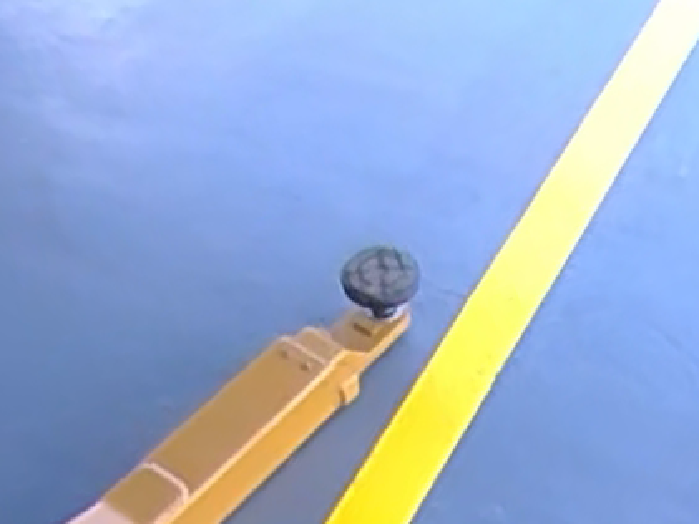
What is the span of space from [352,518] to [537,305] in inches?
16.90

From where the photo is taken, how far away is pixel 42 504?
77.81 inches

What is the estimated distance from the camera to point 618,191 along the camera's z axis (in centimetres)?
196.8

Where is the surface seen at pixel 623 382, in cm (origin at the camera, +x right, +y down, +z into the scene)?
(38.3, 16.9, 175.5)

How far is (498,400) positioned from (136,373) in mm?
597

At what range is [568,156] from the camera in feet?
6.551

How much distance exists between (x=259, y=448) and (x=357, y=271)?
0.289 metres

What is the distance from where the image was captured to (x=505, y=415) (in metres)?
1.726

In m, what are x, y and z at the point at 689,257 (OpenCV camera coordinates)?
(0.508, -0.005, 1.880)

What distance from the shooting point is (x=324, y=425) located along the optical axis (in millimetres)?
1692

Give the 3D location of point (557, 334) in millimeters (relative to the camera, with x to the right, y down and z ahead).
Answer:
(298, 104, 1809)

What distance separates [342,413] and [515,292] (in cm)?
32.0

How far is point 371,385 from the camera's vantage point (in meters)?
1.748

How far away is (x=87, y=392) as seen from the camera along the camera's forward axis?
199.1 centimetres

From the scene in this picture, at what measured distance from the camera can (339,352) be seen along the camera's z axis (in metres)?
1.730

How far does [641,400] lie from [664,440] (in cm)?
7.2

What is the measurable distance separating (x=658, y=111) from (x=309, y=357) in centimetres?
75.9

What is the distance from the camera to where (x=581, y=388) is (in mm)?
1745
